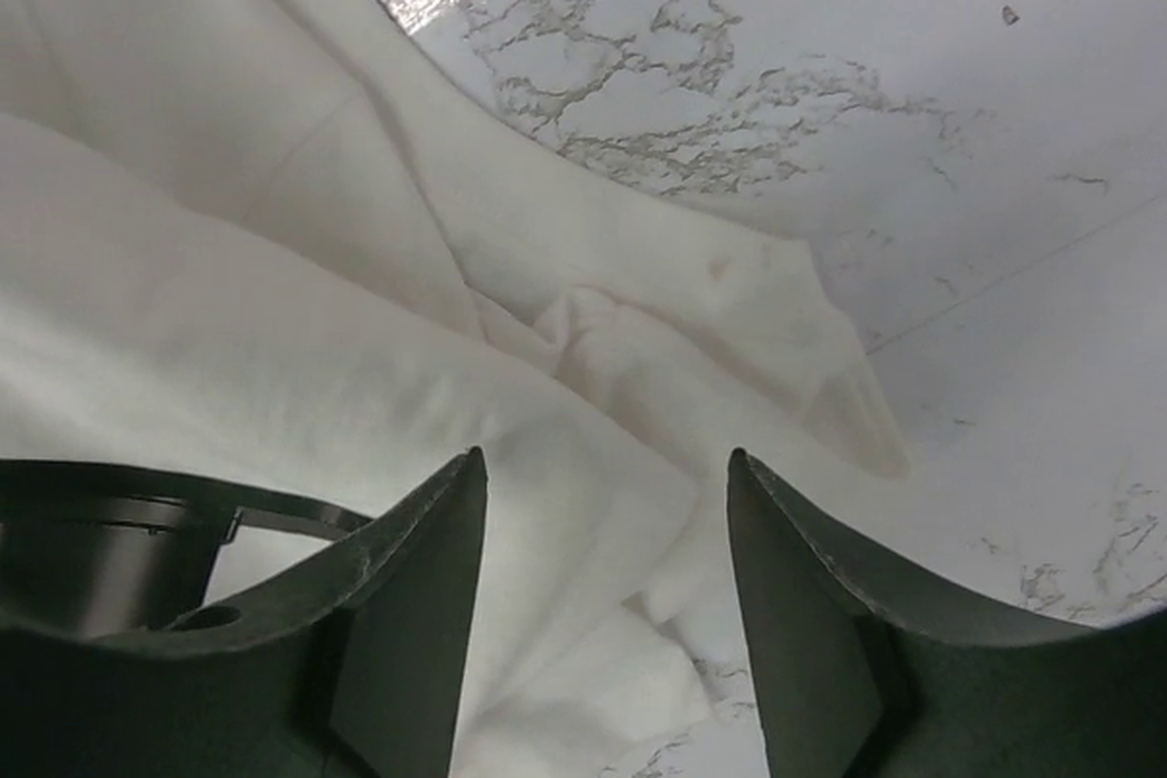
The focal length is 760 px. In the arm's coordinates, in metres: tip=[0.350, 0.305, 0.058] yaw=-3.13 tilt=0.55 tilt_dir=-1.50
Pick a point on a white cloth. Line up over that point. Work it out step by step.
White cloth: pixel (290, 271)
Where the gripper would land: (609, 434)
Error right in the image ≈ -0.060 m
Error up in the image ≈ 0.040 m
Image right, in the arm's axes = (cos(yaw), sin(yaw)) = (cos(-3.13), sin(-3.13)) = (-1.000, -0.012)
Image up, in the arm's axes = (-sin(yaw), cos(yaw)) = (0.012, -1.000)
Move = error right × image right + error up × image up = -0.060 × (-1.000, -0.012) + 0.040 × (0.012, -1.000) = (0.060, -0.039) m
Target = tip + move = (0.350, 0.305) + (0.060, -0.039) = (0.410, 0.266) m
Distance to move = √(0.060² + (-0.039)²) = 0.072 m
Lined up before moving (within 0.02 m)? 0.072 ≥ 0.02, so no
